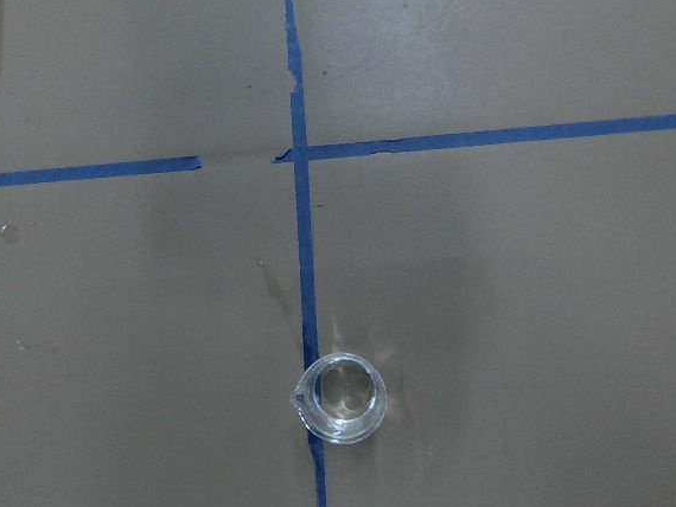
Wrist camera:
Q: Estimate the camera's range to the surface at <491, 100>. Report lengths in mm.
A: 379 mm
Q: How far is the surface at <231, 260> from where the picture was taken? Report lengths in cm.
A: 37.6 cm
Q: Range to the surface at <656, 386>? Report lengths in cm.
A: 35.2 cm
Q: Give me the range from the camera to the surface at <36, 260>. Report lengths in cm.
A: 38.4 cm
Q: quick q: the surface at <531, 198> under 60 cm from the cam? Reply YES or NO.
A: YES
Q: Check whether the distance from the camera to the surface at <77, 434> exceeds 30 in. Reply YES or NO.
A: NO
